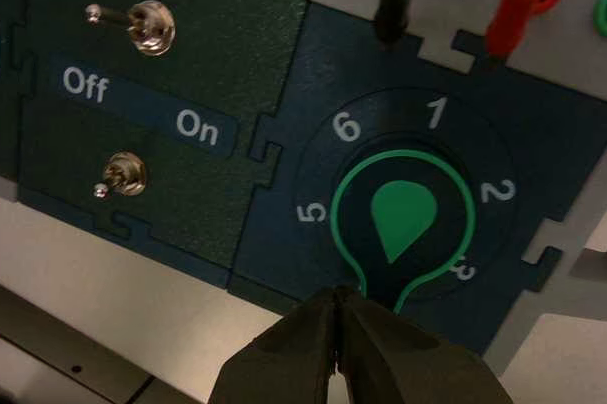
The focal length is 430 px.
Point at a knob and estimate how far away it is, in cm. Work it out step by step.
Position in the image: (403, 221)
Opposite edges: (347, 262), (457, 173)
Size in the image = √((457 − 347)² + (262 − 173)²) = 141 px
True size ≈ 4.1 cm
Distance = focal length × true size ÷ size in the image = 430 × 4.1 ÷ 141 = 12.5 cm
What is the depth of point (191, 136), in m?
0.152
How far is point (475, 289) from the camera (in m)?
0.147
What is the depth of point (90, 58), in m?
0.151
